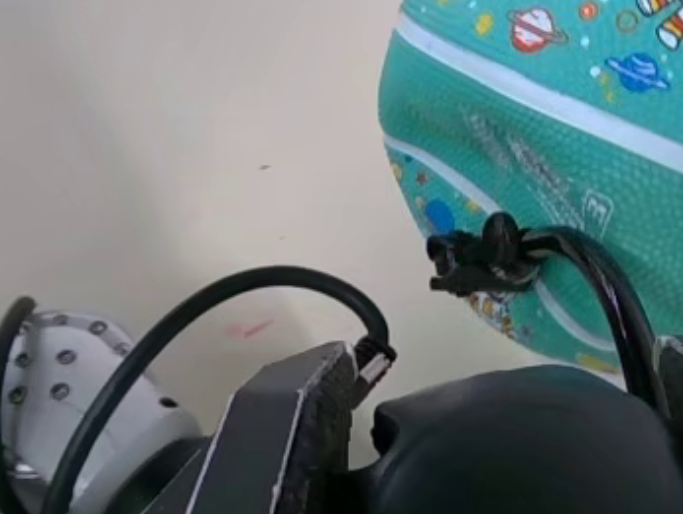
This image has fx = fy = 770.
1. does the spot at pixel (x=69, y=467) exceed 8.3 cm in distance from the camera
yes
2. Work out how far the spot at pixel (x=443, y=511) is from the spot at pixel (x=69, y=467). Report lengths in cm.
15.6
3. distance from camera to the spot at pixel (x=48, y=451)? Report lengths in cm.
21.9
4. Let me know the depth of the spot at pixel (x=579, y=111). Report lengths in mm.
168
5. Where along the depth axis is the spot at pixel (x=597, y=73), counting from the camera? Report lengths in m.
0.166
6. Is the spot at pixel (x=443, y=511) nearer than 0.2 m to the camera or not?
yes
